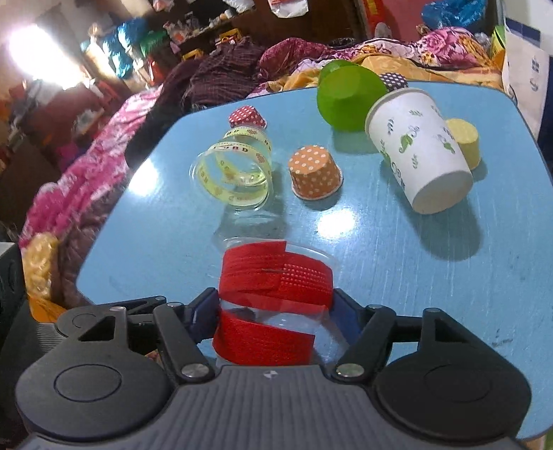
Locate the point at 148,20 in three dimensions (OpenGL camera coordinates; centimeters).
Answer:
(-148.7, 240.3, -210.3)

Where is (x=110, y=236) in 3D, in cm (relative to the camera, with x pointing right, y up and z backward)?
(-24.2, -1.6, -32.9)

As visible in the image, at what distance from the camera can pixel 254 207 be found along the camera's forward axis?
0.245m

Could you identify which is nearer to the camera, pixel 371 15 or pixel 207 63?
pixel 207 63

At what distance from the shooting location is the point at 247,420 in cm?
4.0

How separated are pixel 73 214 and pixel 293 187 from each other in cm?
123.5

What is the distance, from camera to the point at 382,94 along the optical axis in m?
0.216

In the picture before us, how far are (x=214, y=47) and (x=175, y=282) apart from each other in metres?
2.770

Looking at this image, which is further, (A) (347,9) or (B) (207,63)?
(A) (347,9)

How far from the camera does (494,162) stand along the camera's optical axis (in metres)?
0.171

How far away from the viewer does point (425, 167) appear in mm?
142

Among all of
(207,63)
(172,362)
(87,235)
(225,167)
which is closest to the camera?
(172,362)

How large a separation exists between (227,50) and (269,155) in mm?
1243

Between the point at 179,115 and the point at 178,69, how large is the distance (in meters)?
0.349

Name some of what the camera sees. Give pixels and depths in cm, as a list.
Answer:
- green cup (344,96): 22.4 cm
- blue table (401,277): 16.0 cm

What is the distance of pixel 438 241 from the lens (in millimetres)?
161

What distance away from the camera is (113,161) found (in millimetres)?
1169

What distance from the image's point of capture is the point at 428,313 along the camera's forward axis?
8.0 centimetres
